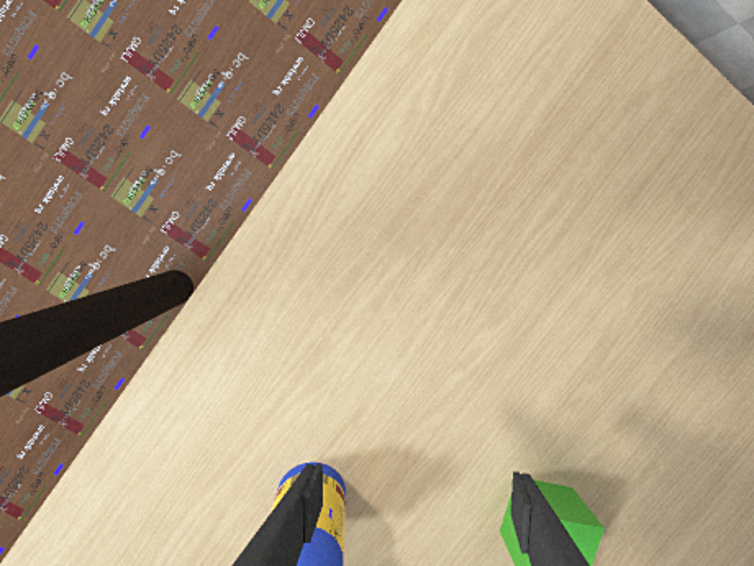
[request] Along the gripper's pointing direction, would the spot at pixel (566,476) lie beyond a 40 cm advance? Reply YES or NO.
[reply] NO
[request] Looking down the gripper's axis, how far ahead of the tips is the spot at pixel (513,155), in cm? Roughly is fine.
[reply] 25 cm
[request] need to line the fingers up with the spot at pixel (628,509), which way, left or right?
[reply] right
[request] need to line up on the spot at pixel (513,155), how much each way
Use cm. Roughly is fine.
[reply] right 7 cm; up 13 cm
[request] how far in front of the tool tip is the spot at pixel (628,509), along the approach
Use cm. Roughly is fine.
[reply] 27 cm
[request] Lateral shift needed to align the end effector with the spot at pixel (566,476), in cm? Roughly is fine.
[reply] right 13 cm
